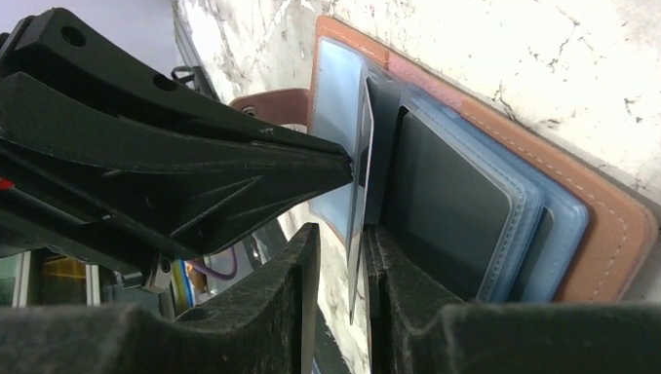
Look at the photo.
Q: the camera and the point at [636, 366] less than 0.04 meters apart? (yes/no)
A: Yes
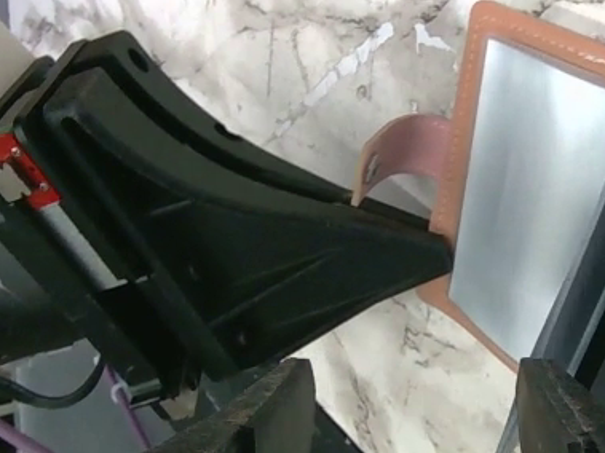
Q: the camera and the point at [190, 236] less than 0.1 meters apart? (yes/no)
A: No
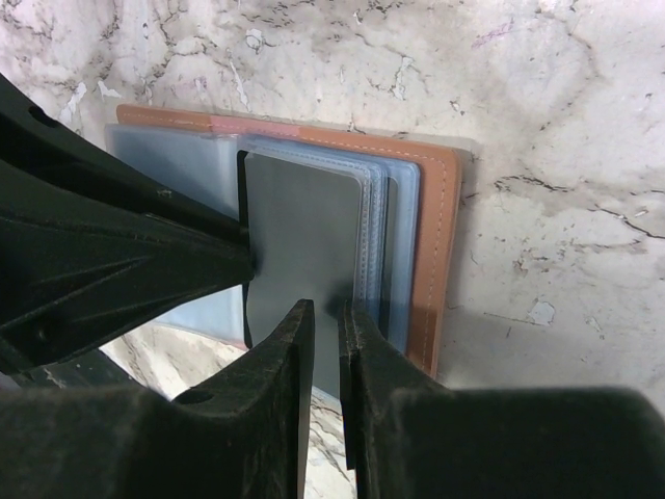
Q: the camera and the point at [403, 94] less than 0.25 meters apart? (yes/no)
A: Yes
